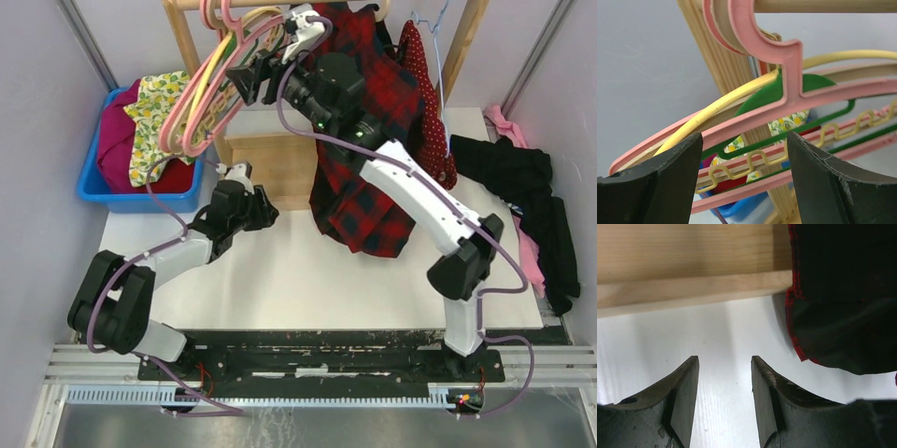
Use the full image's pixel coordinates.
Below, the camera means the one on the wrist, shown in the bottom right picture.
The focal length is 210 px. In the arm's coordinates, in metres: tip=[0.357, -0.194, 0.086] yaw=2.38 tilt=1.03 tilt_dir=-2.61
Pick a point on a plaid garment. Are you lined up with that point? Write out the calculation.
Plaid garment: pixel (856, 291)
Going straight down, the gripper lands at: (696, 357)
Offset right in the picture ≈ 0.138 m
Offset up in the picture ≈ 0.065 m
Picture right, in the arm's axes = (cos(yaw), sin(yaw)) = (cos(2.38), sin(2.38)) = (-0.724, 0.690)
Picture up, in the arm's axes = (-sin(yaw), cos(yaw)) = (-0.690, -0.724)
Move = offset right × picture right + offset up × picture up = 0.138 × (-0.724, 0.690) + 0.065 × (-0.690, -0.724) = (-0.145, 0.048) m
New position = tip + move = (0.357, -0.194) + (-0.145, 0.048) = (0.212, -0.146) m
Length of the move = √((-0.145)² + 0.048²) = 0.153 m
Lined up (within 0.02 m)? 0.153 ≥ 0.02, so no
